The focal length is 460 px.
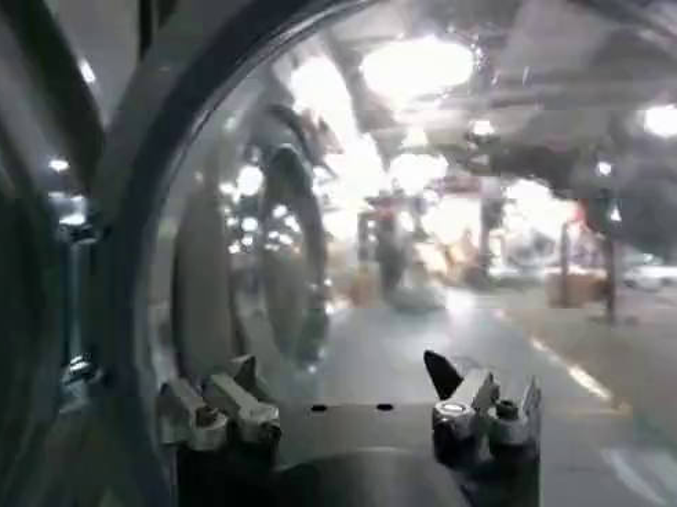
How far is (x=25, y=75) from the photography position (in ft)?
1.058

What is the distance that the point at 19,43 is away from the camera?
0.315m

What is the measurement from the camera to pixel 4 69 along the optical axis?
311 mm

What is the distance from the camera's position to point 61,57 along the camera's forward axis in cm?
33.9

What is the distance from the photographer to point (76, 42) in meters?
0.352
